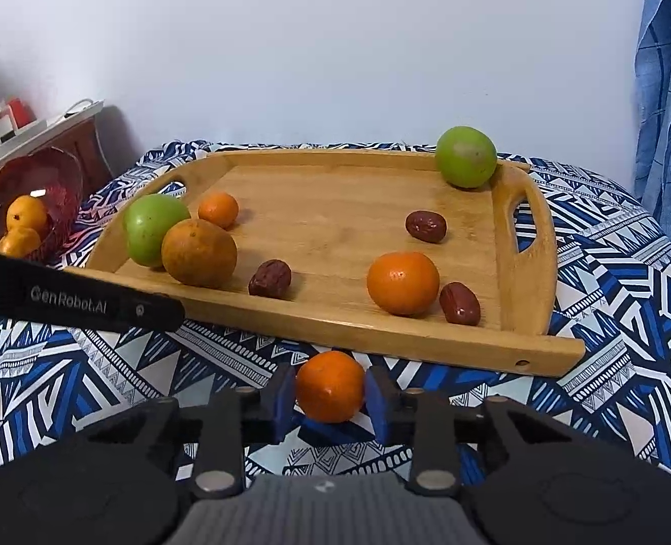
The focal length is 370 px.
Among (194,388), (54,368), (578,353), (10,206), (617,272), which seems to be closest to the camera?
(578,353)

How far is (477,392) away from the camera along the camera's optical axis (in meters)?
0.180

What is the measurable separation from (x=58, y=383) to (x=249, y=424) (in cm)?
21.5

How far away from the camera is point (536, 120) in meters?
0.466

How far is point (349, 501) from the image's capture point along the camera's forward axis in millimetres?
51

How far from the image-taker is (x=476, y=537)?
0.041 metres

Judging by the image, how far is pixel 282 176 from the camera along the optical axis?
396mm

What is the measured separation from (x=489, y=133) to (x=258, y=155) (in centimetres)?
33.2

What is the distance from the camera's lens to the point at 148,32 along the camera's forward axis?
514 millimetres

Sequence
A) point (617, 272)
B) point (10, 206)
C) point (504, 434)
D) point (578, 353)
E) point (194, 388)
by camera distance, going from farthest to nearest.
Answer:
point (10, 206)
point (617, 272)
point (194, 388)
point (578, 353)
point (504, 434)

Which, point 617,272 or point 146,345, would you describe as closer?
point 146,345

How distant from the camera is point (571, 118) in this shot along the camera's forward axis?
444mm

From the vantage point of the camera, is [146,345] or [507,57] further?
[507,57]

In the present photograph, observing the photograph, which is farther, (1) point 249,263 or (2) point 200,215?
(2) point 200,215

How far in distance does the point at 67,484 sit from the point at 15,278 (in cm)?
7.3

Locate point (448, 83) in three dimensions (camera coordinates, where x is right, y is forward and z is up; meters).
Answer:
(0.162, 0.475, 0.269)

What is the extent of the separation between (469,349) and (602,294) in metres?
0.143

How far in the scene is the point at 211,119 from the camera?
60.7cm

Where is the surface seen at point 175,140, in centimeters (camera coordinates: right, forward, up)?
(-30.6, 65.1, 25.6)

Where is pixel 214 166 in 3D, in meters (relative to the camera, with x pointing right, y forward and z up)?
(-0.143, 0.422, 0.127)

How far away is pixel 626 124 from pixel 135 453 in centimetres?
65.1

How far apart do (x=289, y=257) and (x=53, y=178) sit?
0.392 metres

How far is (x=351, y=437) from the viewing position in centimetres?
16.9
